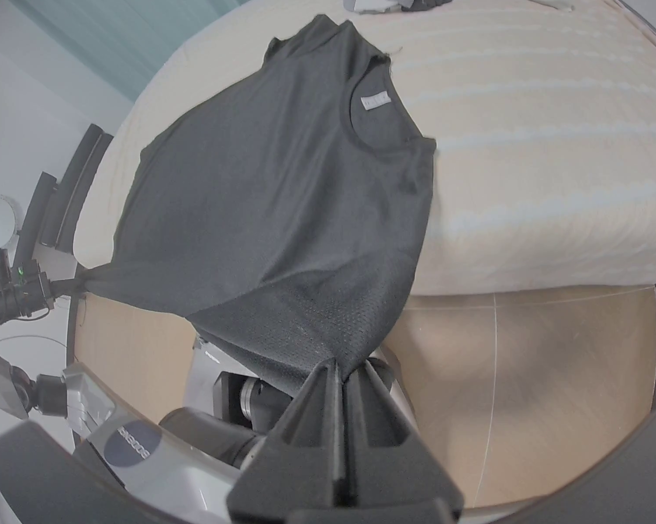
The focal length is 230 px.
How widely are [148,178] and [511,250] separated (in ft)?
2.050

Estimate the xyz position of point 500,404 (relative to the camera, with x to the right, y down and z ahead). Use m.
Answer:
(0.415, 0.359, 0.416)

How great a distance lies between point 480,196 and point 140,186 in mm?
611

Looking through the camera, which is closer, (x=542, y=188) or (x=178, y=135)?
(x=542, y=188)

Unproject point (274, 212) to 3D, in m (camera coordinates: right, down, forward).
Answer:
(-0.056, -0.052, 0.230)

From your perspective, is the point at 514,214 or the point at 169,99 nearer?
the point at 514,214

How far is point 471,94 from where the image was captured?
0.181 meters

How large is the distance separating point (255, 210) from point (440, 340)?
1.687ft

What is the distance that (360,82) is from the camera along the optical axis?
238 millimetres

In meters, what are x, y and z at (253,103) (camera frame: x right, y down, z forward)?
(-0.126, -0.257, 0.310)

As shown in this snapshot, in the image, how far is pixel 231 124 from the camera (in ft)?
1.038

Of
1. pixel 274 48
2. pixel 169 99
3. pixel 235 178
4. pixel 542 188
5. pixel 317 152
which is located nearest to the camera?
pixel 542 188

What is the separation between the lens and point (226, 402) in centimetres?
43.3

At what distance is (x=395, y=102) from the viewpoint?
0.210 metres

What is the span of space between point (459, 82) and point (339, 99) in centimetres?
14.9

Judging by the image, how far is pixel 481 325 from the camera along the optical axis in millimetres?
482

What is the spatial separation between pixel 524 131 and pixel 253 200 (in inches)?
11.84

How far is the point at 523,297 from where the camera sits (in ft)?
1.490

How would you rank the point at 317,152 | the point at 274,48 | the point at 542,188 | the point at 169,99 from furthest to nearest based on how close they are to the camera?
the point at 169,99, the point at 274,48, the point at 317,152, the point at 542,188

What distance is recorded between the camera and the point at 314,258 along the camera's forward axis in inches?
8.07

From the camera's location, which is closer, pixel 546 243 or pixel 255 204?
pixel 546 243

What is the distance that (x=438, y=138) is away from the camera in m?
0.185

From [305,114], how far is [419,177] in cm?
17.7
